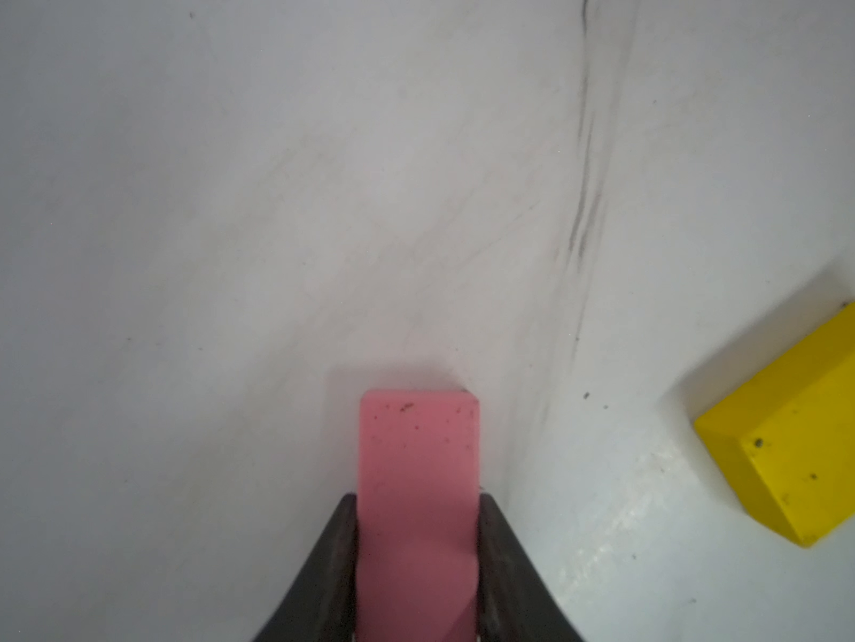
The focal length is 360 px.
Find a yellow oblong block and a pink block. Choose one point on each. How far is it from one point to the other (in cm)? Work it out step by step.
Yellow oblong block: at (823, 429), depth ~ 8.5 cm
Pink block: at (417, 573), depth ~ 8.5 cm
Difference across the image ~ 10.2 cm
Depth difference = 8.5 - 8.5 = 0.0 cm
Straight-line distance = sqrt(difference across the image**2 + depth difference**2) = sqrt(10.2**2 + 0.0**2) = 10.2 cm
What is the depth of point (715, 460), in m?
0.097
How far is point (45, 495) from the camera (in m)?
0.098
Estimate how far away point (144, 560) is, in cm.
9.7
